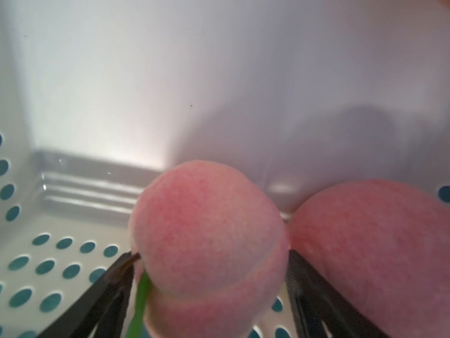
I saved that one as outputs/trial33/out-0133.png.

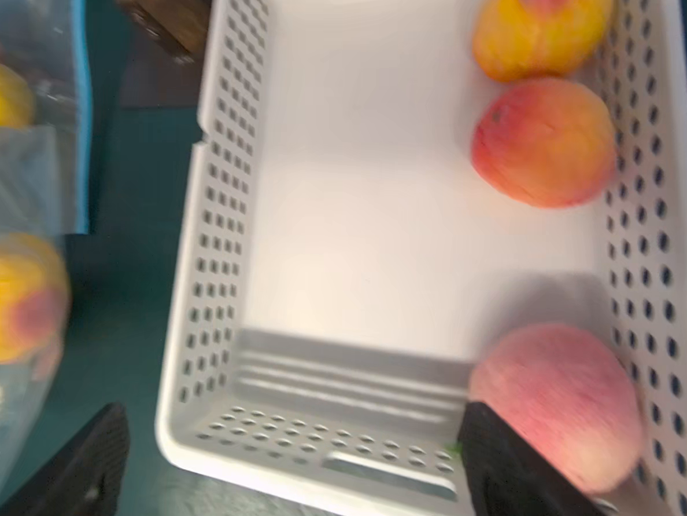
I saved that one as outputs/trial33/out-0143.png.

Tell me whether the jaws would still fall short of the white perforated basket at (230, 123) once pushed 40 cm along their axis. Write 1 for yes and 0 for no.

0

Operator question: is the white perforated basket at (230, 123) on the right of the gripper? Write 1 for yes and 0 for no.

0

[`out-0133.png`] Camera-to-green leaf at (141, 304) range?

8.1 cm

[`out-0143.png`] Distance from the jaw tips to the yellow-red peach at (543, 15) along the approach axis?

19.3 cm

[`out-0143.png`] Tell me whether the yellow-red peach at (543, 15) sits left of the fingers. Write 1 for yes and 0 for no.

0

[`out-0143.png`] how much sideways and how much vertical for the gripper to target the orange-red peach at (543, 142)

14.1 cm right, 2.3 cm up

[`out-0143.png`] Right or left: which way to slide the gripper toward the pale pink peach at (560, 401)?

Right

